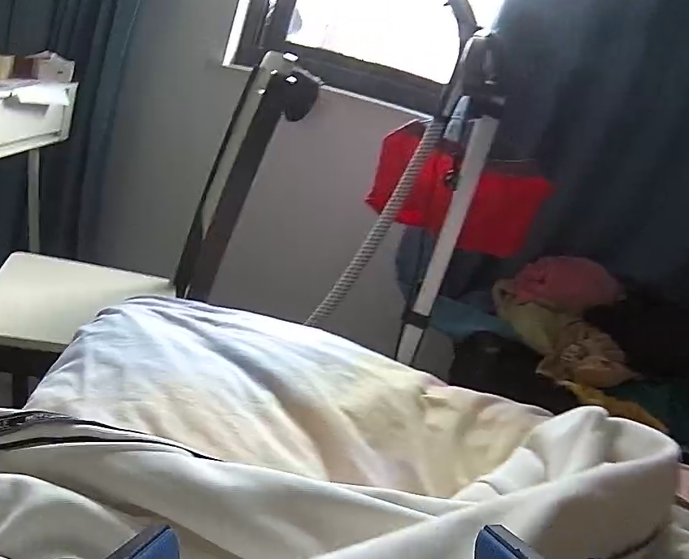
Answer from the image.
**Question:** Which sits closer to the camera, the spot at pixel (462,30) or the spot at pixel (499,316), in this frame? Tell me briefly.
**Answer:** Closer: the spot at pixel (462,30)

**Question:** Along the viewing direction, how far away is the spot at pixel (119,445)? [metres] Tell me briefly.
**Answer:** Roughly 0.37 m from the viewpoint.

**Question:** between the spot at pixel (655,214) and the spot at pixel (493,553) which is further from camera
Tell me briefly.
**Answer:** The spot at pixel (655,214), by depth.

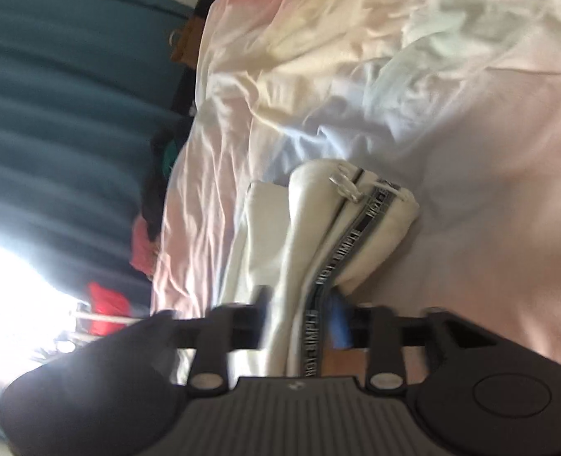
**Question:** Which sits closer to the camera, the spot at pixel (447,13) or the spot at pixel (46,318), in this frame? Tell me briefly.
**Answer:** Closer: the spot at pixel (447,13)

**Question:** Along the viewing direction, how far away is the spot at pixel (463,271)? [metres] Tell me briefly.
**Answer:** Roughly 0.15 m from the viewpoint.

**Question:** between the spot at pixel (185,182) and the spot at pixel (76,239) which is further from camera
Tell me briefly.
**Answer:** The spot at pixel (76,239), by depth.

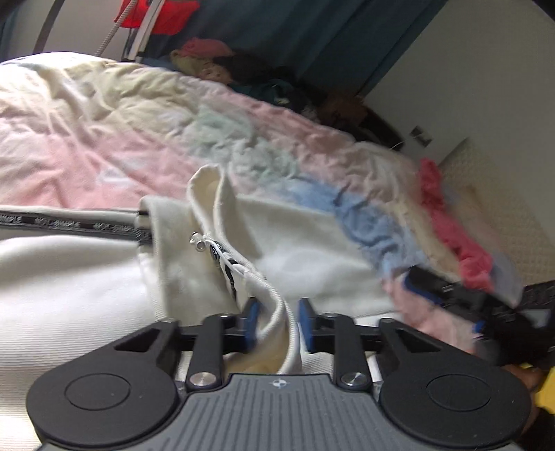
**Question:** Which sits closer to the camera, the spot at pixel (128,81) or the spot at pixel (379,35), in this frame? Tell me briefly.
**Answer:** Closer: the spot at pixel (128,81)

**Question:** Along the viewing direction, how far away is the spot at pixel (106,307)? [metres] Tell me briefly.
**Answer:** Roughly 0.14 m from the viewpoint.

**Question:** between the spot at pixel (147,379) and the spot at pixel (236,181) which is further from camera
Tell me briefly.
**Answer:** The spot at pixel (236,181), by depth.

